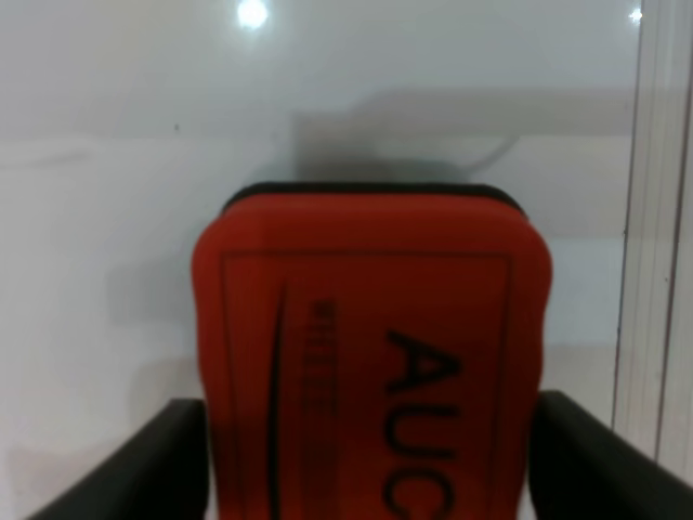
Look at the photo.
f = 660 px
### What's the range from the camera to the point at x=367, y=501? Round it. Don't use digits.
twelve centimetres

### How far back from the lens is the point at x=645, y=23? Round it. Don't use digits.
thirteen centimetres

### When you look at this photo, can you tell me which of the two, the point at x=258, y=54 or the point at x=253, y=233, is positioned farther away from the camera that took it?
the point at x=258, y=54

### Does the point at x=154, y=399 fall at a range of less than 23 centimetres from the camera?
yes

### Which has the larger depth value, the point at x=666, y=189 or the point at x=349, y=301?
the point at x=666, y=189

